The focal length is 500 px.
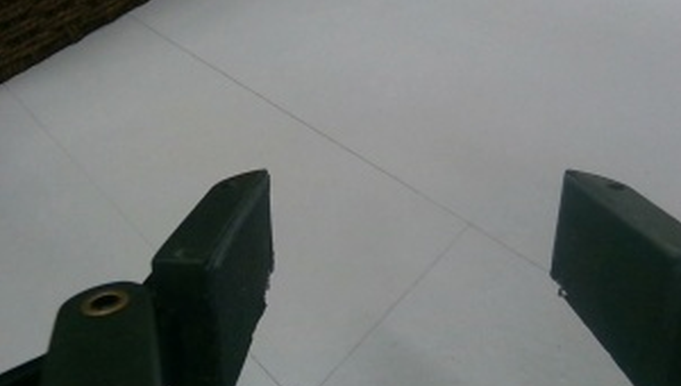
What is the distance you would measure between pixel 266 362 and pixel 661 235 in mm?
138

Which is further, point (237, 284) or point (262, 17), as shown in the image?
point (262, 17)

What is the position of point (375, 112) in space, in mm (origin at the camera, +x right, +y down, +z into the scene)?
(18, -40, 244)

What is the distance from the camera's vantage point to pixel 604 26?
24.9 cm

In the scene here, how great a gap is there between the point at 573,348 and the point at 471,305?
35 millimetres

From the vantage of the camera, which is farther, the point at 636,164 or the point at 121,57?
the point at 121,57

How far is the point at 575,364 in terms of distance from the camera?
0.15 meters

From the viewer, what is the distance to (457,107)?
23.4cm

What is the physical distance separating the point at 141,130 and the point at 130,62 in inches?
2.74

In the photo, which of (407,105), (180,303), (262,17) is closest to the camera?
(180,303)

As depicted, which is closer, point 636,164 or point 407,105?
point 636,164

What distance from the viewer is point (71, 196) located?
249 millimetres

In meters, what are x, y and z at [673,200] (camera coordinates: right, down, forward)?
(0.127, 0.003, 0.181)

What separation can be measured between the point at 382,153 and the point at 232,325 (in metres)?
0.16

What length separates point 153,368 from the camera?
2.24 inches

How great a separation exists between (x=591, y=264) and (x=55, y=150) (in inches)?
10.85

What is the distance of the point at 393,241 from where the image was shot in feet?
0.64

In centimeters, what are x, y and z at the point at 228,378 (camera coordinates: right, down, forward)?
(-1.7, 2.8, 7.7)

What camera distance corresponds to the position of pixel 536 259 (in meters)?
0.18

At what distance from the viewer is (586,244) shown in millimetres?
88

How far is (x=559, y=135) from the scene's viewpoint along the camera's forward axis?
21.1 centimetres

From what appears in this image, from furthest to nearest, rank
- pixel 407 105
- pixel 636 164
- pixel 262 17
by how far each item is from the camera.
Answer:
pixel 262 17 → pixel 407 105 → pixel 636 164

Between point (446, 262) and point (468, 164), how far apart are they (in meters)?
0.05
